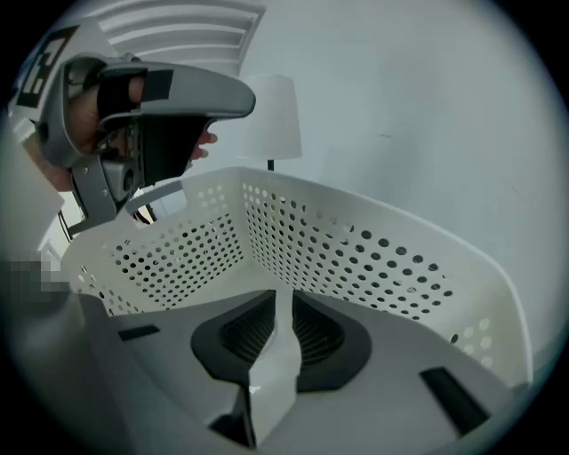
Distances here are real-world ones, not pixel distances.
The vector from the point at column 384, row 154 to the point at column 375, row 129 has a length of 0.091 metres.
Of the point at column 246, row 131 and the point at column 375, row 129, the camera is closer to the point at column 246, row 131.
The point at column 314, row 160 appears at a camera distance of 0.616 metres.
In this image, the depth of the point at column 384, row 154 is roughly 0.358 metres.
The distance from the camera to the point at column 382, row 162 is 0.374 metres.
